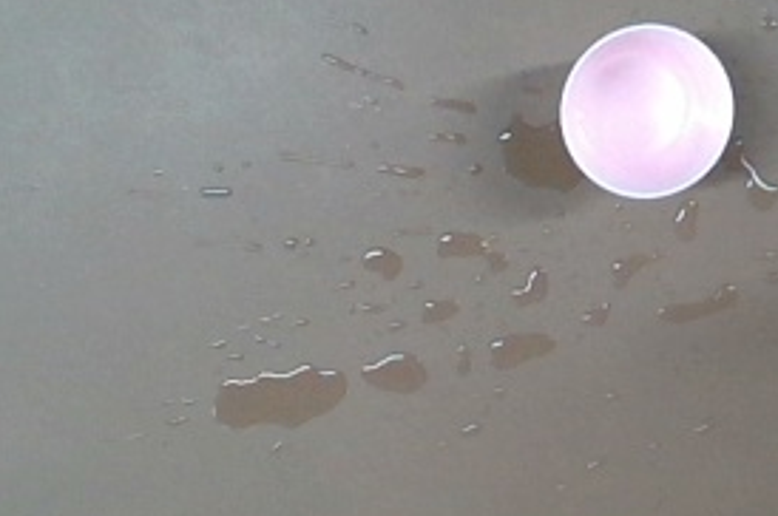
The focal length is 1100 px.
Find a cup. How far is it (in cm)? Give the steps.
Pixel: (645, 111)
Opposite edges: (647, 24), (647, 199)
Size in pixels = 199 - 24 = 175 px
Real size ~ 8.1 cm
Distance = focal length * real size / size in pixels = 1100 * 8.1 / 175 = 50.9 cm
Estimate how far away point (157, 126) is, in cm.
57.3
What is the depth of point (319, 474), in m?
0.611
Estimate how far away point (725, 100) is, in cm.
49.6
